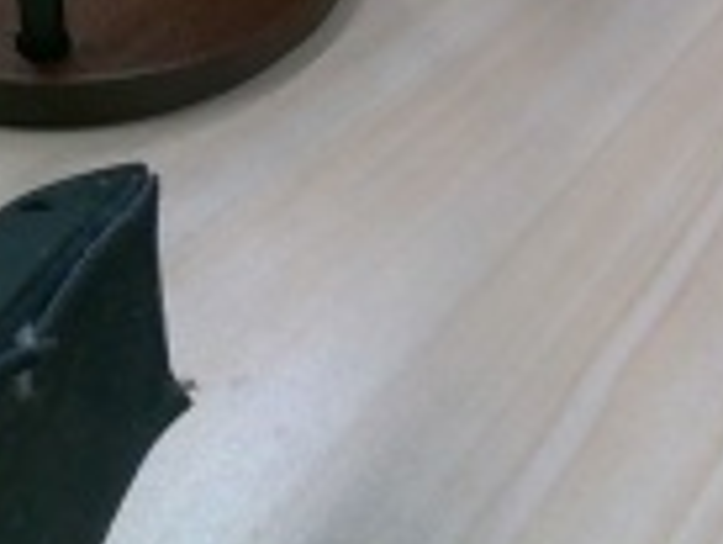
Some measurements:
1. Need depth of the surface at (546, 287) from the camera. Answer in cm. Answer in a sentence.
The depth at the surface at (546, 287) is 18.4 cm.
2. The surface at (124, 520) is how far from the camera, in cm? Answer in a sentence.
From where the picture was taken, the surface at (124, 520) is about 15.6 cm away.
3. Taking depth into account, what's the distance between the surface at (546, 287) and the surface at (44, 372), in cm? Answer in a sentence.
The distance separating the surface at (546, 287) and the surface at (44, 372) is roughly 11.6 cm.
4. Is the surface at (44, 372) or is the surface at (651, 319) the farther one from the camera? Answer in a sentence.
Between the surface at (44, 372) and the surface at (651, 319), the greater distance from the camera belongs to the surface at (651, 319).
